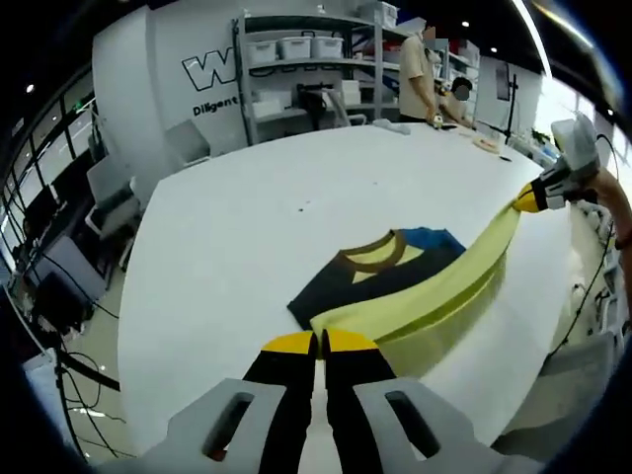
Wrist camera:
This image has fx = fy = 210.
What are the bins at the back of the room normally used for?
Storing and organizing small items
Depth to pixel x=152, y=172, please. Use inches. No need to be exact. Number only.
64
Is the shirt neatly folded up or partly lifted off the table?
It is partly lifted, with one side being pulled up by the gripper on the right.
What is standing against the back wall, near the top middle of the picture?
It is a metal shelving unit holding bins and other items.
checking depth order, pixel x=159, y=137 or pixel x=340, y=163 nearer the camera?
pixel x=340, y=163
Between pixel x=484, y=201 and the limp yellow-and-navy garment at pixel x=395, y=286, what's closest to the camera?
limp yellow-and-navy garment at pixel x=395, y=286
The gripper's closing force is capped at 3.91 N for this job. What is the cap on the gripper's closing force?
The closing force is capped at 3.91 N.
